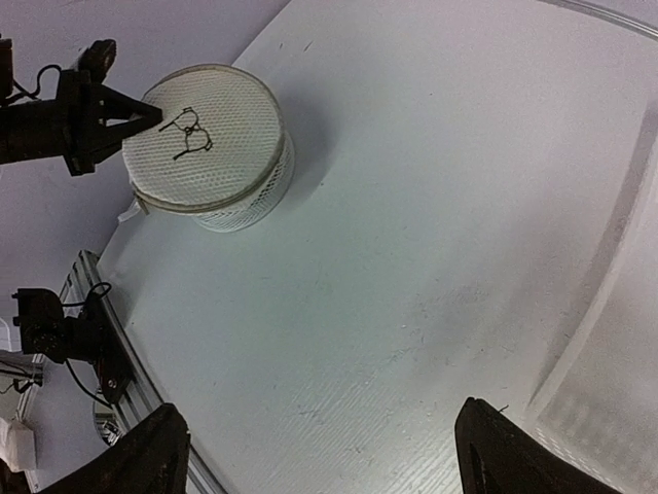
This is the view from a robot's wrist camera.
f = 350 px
Operator: Depth of point x=59, y=446 from the viewer?
(A) 46.7 centimetres (B) 9.0 centimetres (C) 15.6 centimetres (D) 27.0 centimetres
Robot: A
Operator: camera to point x=526, y=365 distance pls
(A) 23.1 centimetres (B) 15.7 centimetres
Robot: A
Operator: Depth reading at point x=604, y=195?
(A) 34.6 centimetres (B) 23.6 centimetres
Robot: B
Operator: Depth reading at point x=528, y=244?
(A) 99.8 centimetres (B) 25.9 centimetres (C) 13.2 centimetres (D) 50.8 centimetres
Robot: B
Operator: how far away is point x=523, y=465 from the camera in this shot
(A) 11.2 centimetres (B) 5.9 centimetres
Robot: B
Operator: From the camera, how far is point x=357, y=404?
(A) 45.2 centimetres (B) 72.0 centimetres (C) 28.4 centimetres (D) 17.8 centimetres
Robot: C
Operator: Could you estimate how far point x=525, y=241 is from the camera?
(A) 26.1 centimetres (B) 12.6 centimetres
Robot: A
Operator: If you stretched a string from point x=604, y=195 straight to point x=526, y=365, how long would it be?
(A) 7.8 centimetres (B) 16.2 centimetres
Robot: B
